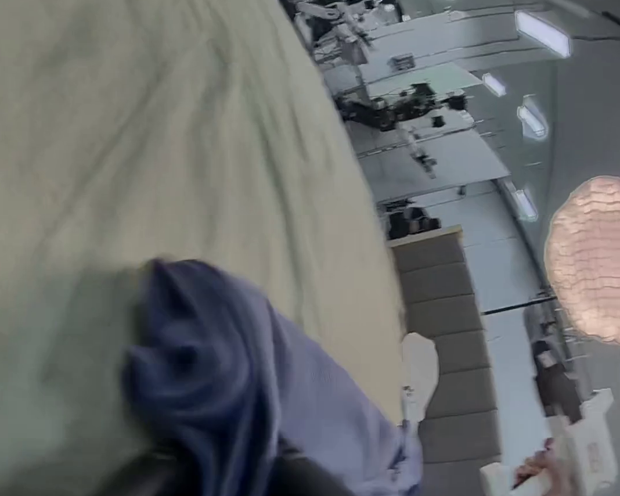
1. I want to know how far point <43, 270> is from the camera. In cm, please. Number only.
7.3
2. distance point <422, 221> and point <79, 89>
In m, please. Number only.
4.914
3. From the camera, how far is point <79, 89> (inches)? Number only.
3.9
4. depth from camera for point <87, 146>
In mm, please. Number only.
100
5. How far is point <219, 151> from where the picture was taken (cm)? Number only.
20.0
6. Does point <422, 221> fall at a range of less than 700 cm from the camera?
yes
